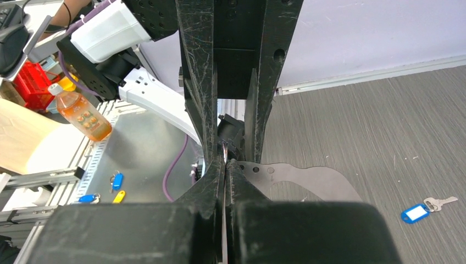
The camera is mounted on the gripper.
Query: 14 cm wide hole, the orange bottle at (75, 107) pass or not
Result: yes
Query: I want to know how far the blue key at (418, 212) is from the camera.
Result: Estimated at 41.2 cm.
